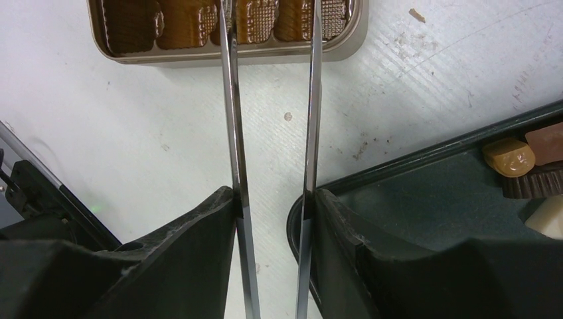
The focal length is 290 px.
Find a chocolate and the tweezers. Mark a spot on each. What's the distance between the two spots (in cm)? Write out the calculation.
Chocolate: at (544, 139), depth ≈ 16.2 cm
Tweezers: at (228, 30), depth ≈ 12.0 cm
Difference in the image plane ≈ 17.8 cm
Depth difference = 16.2 − 12.0 = 4.2 cm
Total distance = √(difference in the image plane² + depth difference²) = √(17.8² + 4.2²) = 18.3 cm
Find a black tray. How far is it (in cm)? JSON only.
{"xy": [433, 191], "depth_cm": 20.4}
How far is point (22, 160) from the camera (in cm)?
34.8
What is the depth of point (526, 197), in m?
0.168
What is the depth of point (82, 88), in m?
0.295
